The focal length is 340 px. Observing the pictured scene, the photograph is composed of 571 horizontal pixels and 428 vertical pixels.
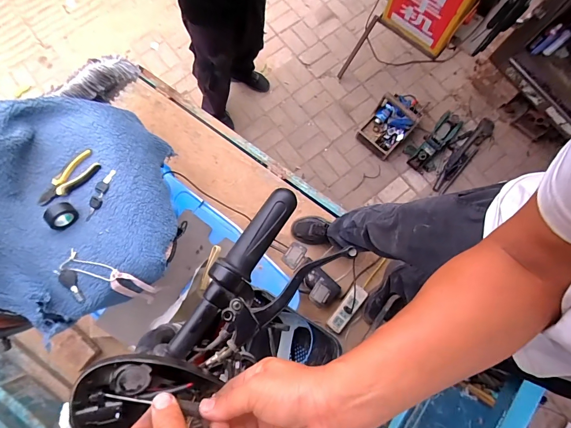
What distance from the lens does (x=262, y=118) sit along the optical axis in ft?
6.41

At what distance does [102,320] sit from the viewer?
104.2 cm

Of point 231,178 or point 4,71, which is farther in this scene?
point 4,71

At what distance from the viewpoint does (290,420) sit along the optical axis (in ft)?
0.87

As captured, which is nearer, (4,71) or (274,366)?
(274,366)

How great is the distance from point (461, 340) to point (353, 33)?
2.14 meters

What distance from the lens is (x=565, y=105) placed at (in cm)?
177.5

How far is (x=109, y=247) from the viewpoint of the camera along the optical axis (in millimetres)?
702

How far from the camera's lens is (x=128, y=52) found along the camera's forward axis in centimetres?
195.1

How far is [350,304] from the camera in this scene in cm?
123.6

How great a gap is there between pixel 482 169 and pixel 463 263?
1.91m

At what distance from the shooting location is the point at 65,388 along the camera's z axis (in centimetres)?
114.3

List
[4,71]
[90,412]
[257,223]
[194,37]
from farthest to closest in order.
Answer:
1. [4,71]
2. [194,37]
3. [257,223]
4. [90,412]

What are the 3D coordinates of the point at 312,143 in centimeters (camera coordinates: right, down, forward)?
(15.7, -41.1, 195.1)

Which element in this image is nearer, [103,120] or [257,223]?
[257,223]

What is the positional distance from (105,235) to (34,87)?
1807mm

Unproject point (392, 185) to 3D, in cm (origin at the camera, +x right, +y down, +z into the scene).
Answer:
(61.1, -16.4, 191.4)

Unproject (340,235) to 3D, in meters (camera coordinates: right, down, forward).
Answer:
(0.188, 0.075, 1.150)

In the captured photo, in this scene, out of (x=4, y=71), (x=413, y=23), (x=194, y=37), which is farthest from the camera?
(x=4, y=71)

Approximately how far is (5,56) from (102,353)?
74.29 inches

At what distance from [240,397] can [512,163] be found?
219.1cm

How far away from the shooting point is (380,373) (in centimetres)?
27.7

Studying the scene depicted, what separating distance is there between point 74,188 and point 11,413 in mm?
733
